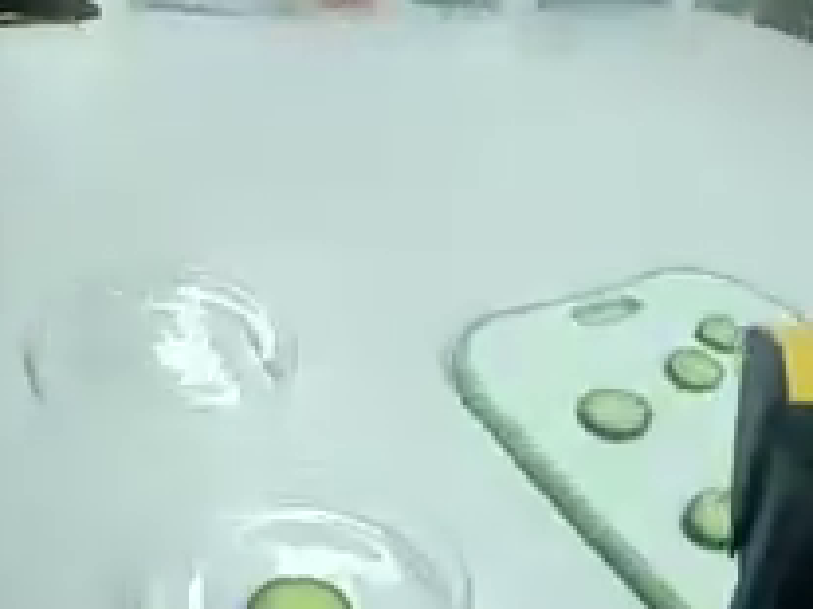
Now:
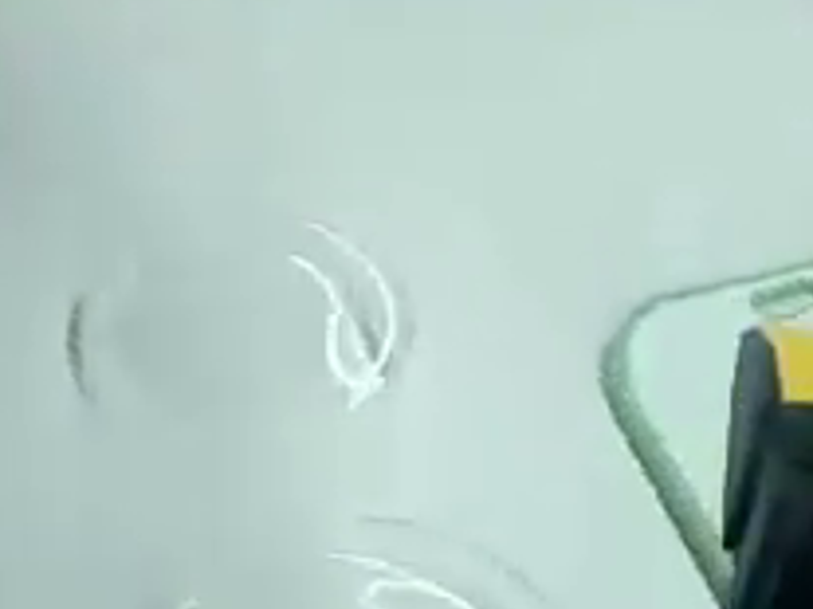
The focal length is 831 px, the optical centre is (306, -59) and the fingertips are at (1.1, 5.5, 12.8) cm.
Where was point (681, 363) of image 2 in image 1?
[519, 361]
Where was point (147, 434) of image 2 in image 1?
[97, 430]
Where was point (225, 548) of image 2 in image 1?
[175, 501]
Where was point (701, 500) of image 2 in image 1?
[552, 458]
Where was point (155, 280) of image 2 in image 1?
[83, 313]
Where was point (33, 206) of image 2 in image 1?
out of view
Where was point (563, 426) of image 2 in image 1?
[426, 407]
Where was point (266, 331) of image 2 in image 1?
[180, 346]
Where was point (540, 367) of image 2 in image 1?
[401, 367]
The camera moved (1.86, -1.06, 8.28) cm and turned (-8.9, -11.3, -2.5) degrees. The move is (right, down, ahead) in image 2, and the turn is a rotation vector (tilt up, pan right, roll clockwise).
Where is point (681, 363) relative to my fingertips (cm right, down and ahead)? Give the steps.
In image 1: (519, 361)
Lens distortion: too large to triangulate
Depth by eye ≈ 24.1 cm
Right of the camera ≈ 13.0 cm
Down from the camera ≈ 14.7 cm
Offset = (right, down, depth) - fingertips = (13.0, 14.7, 24.1) - (1.1, 5.5, 12.8) = (11.9, 9.2, 11.3) cm
Would closing now pinch that exact spot? no
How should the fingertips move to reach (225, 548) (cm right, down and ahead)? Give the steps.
In image 1: (175, 501)
Lens distortion: noticeable, but triangulation still works here
Corrected for the turn = (175, 501) rotated by (8.9, 11.3, 2.5) degrees = (325, 322)
Parallax in y = 322 - 548 = -226 px
Pixels from centre = 322 - (-59) = 381 px
Depth = (focal length · move down - pixels from centre · move ahead) / parallax = (831 · (-1.06) - 381 · 8.28) / (-226) = (-880.86 - 3154.68) / (-226) = -4035.54 / (-226) = 17.9 cm
Right of the camera ≈ -2.2 cm
Down from the camera ≈ 16.3 cm
Offset = (right, down, depth) - fingertips = (-2.2, 16.3, 17.9) - (1.1, 5.5, 12.8) = (-3.3, 10.8, 5.1) cm
Would closing now pinch that exact spot? no
